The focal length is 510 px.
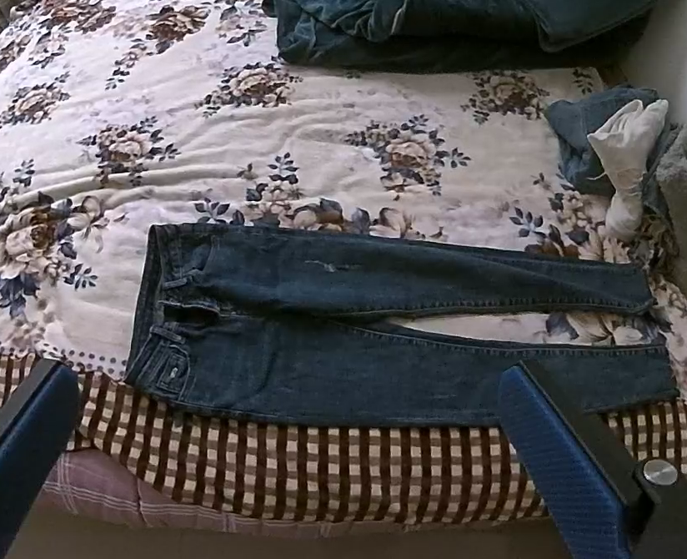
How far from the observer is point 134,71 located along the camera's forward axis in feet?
4.122

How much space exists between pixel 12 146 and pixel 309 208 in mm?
863

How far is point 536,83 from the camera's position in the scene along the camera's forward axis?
3.961 ft

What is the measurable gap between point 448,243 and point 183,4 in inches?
45.82

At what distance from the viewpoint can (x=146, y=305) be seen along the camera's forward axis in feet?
2.954

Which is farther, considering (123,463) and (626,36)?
(626,36)

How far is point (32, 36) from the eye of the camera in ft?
4.596

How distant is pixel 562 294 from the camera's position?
3.006 ft

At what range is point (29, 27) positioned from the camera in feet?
4.690

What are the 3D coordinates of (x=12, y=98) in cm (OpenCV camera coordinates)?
(-101.5, -53.6, 123.9)

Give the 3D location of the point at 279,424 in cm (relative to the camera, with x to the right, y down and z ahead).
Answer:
(-9.9, 23.8, 80.3)

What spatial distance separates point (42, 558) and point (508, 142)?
5.392 ft

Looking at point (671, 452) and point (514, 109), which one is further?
point (514, 109)

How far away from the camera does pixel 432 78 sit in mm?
1211

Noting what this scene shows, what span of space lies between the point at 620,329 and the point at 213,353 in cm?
76.6

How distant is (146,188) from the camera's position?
41.70 inches

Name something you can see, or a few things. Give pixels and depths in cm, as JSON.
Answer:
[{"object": "bed", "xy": [148, 114], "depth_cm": 116.6}]
